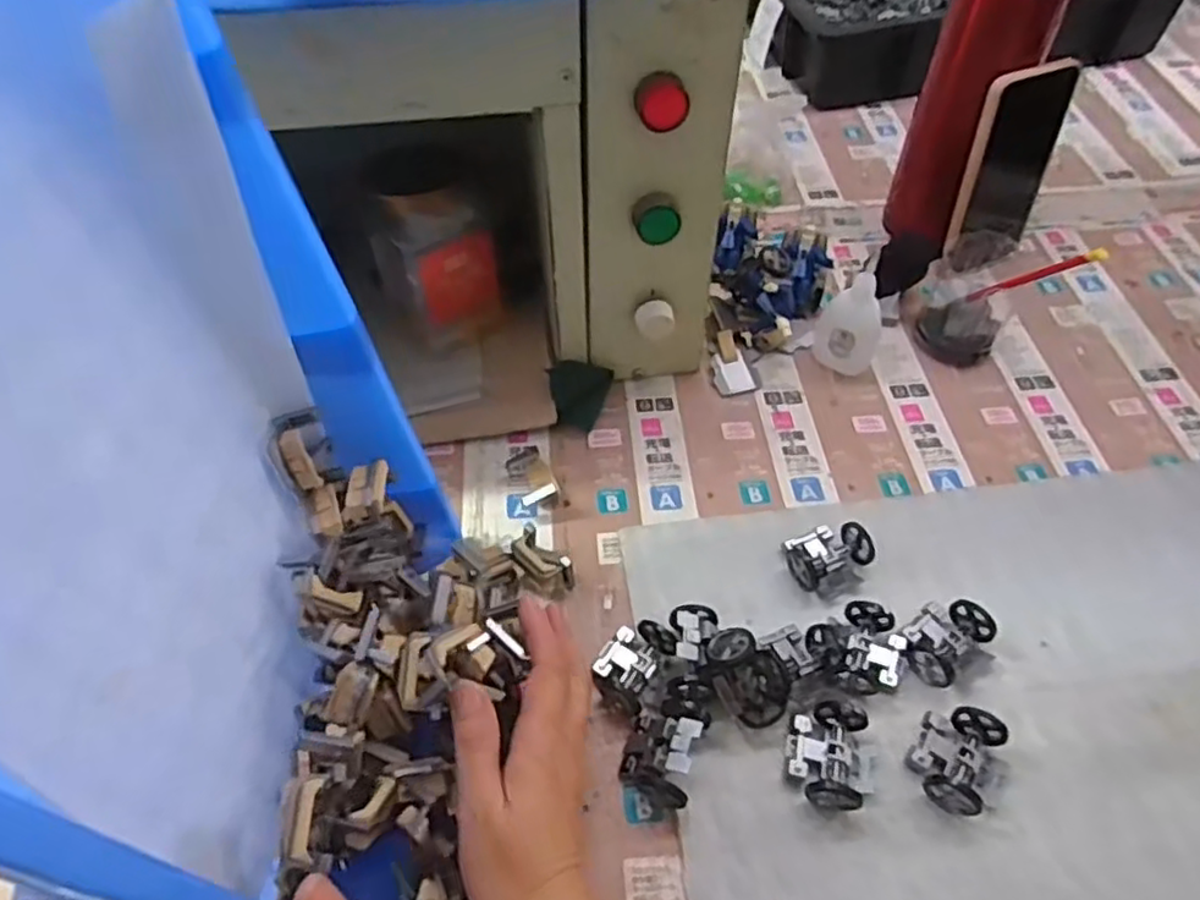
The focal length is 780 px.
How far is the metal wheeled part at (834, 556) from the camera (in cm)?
48.4
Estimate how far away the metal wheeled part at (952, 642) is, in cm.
44.9
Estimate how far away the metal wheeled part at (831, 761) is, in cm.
40.7
